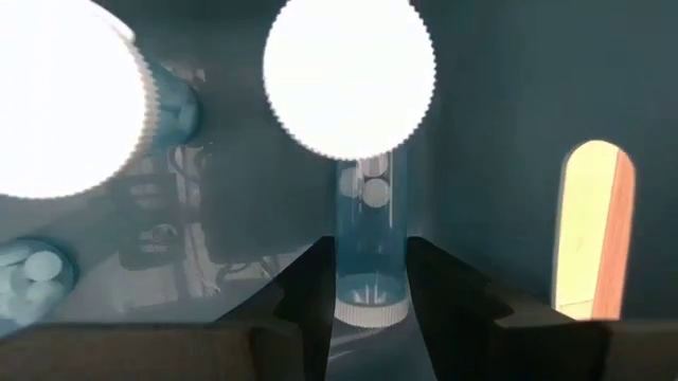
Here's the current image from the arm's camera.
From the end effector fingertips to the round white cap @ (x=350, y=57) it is 0.07 m.
